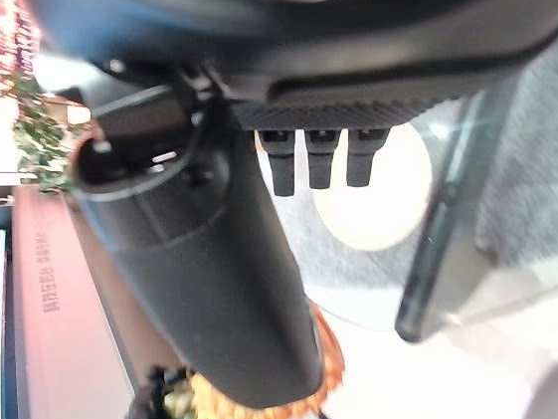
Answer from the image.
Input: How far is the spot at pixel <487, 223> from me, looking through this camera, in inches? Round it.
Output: 12
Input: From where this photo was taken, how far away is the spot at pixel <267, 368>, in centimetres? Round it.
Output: 8
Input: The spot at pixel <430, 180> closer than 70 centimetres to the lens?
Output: yes
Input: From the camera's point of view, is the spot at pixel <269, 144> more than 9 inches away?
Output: no
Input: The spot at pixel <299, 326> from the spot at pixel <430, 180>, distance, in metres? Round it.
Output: 0.30
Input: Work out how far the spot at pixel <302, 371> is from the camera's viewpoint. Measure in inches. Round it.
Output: 3
